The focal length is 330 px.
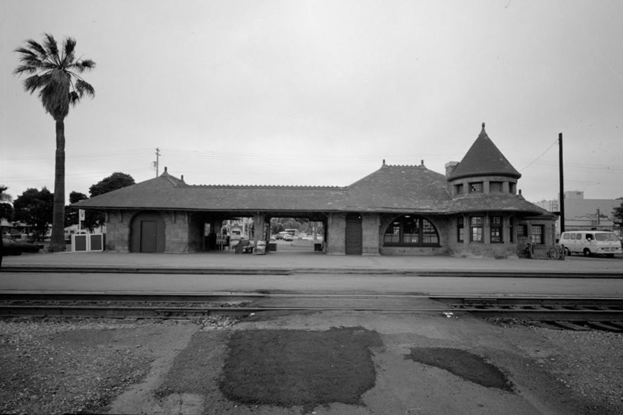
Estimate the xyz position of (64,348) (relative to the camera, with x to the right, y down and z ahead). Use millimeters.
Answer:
(-4023, 2296, 5359)

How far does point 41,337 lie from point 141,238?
1958 cm

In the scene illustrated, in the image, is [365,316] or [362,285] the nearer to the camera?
[365,316]

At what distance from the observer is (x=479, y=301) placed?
8367mm

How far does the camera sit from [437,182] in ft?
90.7

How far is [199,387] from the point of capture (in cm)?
402

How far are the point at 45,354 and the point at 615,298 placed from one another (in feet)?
41.9

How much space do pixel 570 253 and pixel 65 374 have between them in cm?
3482

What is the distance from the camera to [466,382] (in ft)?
13.8

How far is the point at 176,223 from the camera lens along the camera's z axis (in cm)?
2369

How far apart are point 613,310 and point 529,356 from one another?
4.78 metres

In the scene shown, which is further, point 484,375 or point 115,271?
point 115,271

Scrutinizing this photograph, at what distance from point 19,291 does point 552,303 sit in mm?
14549

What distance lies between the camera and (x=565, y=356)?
5.19 m

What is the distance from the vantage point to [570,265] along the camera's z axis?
59.7ft

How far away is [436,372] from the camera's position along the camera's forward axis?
4.49 m

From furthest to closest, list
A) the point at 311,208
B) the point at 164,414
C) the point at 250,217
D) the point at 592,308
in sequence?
the point at 250,217
the point at 311,208
the point at 592,308
the point at 164,414

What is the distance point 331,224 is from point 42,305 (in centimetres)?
1758

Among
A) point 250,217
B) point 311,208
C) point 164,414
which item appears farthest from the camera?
point 250,217

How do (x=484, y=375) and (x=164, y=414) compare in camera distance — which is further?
(x=484, y=375)

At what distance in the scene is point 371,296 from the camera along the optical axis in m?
9.02

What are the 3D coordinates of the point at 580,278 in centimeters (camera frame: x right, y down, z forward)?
(1130, 299, 1383)

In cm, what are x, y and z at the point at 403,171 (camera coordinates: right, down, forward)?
(806, -314, 2883)
